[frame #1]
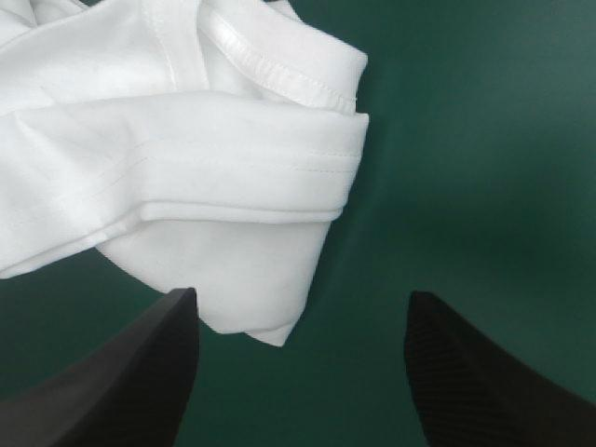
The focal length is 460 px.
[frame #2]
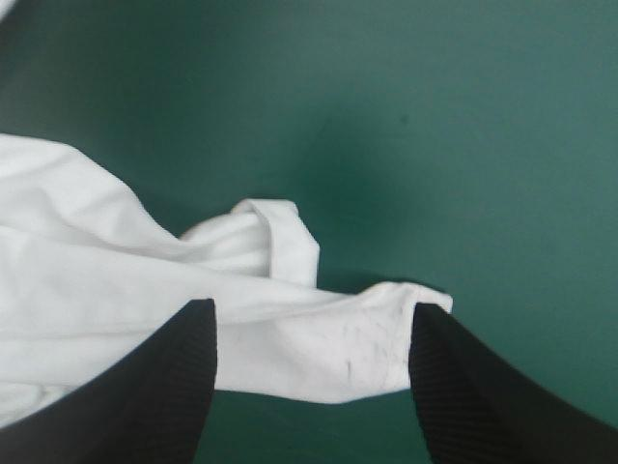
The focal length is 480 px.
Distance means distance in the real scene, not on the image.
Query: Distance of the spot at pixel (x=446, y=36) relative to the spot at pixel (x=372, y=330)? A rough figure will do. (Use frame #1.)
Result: 0.12 m
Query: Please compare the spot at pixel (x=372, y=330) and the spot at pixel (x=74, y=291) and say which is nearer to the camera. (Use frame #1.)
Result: The spot at pixel (x=372, y=330)
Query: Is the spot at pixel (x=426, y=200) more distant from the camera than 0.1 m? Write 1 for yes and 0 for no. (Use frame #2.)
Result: 1
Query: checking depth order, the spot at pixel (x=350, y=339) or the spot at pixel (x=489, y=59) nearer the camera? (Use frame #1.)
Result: The spot at pixel (x=489, y=59)
